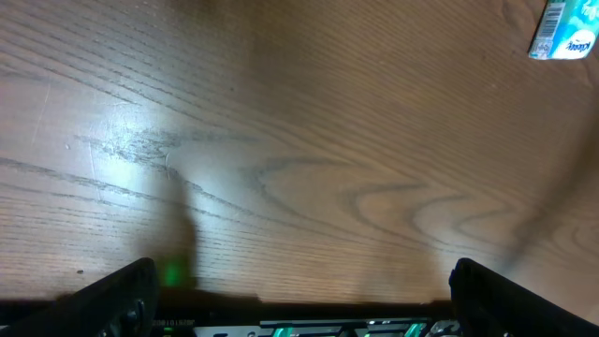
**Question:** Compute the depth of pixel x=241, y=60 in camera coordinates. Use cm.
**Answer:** 22.6 centimeters.

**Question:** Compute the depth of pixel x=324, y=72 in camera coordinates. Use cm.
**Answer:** 25.2 centimeters.

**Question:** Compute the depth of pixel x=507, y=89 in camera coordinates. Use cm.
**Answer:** 33.2 centimeters.

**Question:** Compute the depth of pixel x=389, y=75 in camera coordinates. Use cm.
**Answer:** 27.4 centimeters.

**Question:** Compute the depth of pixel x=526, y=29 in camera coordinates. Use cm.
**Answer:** 30.2 centimeters.

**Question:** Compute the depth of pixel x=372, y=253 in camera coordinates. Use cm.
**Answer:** 38.9 centimeters.

